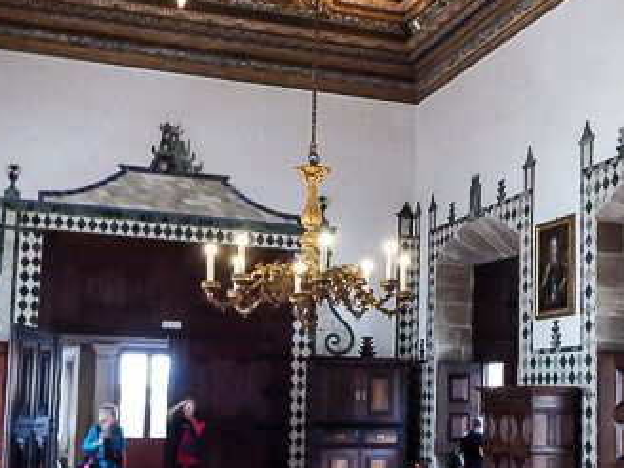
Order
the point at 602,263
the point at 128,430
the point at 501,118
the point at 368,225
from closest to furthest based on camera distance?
the point at 602,263, the point at 501,118, the point at 368,225, the point at 128,430

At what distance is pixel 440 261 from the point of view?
1378 centimetres

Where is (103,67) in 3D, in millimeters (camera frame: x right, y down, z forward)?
(-2533, -2040, 14060)

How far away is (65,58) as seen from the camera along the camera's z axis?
1396 centimetres

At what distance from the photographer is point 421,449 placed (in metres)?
14.0

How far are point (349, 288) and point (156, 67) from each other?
614 centimetres

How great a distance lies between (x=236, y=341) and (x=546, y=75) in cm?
538

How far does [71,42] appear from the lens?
13950mm

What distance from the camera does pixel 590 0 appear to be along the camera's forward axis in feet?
34.4

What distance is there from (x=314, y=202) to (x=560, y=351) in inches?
137

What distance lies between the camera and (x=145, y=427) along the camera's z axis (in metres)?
20.6

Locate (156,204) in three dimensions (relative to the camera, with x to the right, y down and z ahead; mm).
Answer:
(-1898, -349, 13919)

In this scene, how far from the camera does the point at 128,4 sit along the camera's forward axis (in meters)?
13.8

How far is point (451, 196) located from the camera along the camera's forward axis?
13.5 m

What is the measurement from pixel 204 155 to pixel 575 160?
5.40 metres

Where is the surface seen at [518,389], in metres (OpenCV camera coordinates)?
(1.99, 1.50, 10.20)

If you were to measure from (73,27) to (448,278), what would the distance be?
5546 mm

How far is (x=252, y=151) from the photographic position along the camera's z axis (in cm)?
1439

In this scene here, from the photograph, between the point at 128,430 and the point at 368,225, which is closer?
the point at 368,225

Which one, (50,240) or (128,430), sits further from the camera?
(128,430)

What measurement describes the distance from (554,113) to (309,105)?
4.44 metres

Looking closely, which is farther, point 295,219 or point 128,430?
point 128,430

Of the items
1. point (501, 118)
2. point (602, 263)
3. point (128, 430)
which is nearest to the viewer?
point (602, 263)
